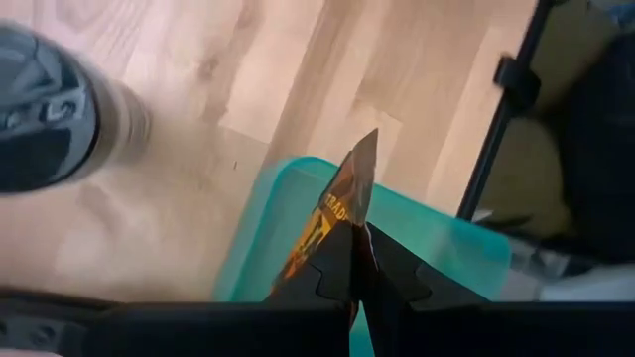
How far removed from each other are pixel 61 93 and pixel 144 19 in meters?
0.122

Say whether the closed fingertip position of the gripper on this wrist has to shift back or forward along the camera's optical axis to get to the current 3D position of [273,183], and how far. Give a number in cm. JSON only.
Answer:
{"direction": "forward", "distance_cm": 11.5}

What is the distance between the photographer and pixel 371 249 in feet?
0.262

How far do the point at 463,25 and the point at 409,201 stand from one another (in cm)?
15.3

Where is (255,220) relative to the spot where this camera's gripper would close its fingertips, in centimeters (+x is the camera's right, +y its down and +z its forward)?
(-5.5, 0.8, 11.5)

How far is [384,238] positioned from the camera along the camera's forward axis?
0.087 meters

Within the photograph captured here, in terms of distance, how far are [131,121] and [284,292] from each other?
13.7 cm

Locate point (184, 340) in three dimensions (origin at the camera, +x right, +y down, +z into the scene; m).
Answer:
(-0.015, 0.017, 0.035)

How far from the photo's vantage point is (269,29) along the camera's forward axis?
0.207 meters

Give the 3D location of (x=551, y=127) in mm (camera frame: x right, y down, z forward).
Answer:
(419, -99, 577)

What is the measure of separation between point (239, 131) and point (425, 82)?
0.153 meters

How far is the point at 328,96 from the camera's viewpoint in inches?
9.05

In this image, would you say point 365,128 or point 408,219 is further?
point 408,219

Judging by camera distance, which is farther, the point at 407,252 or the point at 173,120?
the point at 173,120

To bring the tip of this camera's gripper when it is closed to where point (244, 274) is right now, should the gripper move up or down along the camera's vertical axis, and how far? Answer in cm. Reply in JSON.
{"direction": "down", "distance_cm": 4.7}

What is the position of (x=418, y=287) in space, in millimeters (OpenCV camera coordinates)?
(19, 20, 62)

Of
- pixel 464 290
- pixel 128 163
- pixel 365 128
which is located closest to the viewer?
pixel 464 290

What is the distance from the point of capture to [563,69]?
575mm

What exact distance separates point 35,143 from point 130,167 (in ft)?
0.369

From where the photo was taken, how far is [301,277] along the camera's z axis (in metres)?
0.066

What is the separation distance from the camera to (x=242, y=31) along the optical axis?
0.660 feet

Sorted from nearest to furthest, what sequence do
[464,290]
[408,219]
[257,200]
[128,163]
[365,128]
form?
[464,290]
[128,163]
[257,200]
[365,128]
[408,219]

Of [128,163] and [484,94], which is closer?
[128,163]

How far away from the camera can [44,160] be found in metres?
0.086

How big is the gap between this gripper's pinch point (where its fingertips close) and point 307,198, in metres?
0.128

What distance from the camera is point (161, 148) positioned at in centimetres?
19.5
